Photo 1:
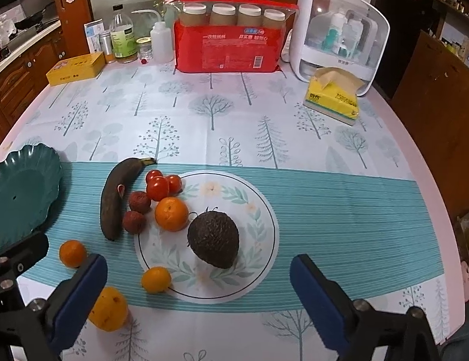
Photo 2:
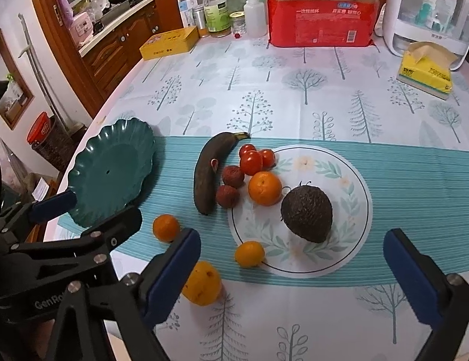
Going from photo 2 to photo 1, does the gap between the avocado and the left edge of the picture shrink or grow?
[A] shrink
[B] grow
A

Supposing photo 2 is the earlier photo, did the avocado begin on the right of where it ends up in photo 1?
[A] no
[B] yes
B

